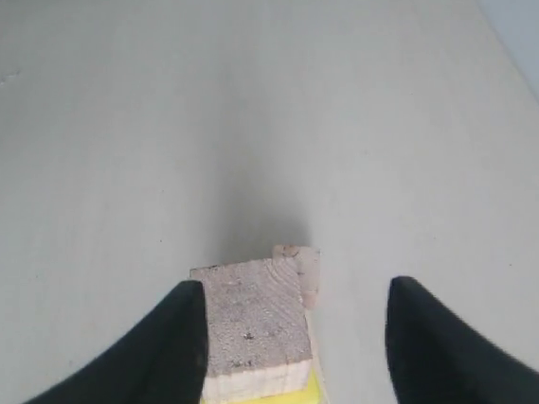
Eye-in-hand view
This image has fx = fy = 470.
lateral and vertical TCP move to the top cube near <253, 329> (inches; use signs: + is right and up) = -1, -2
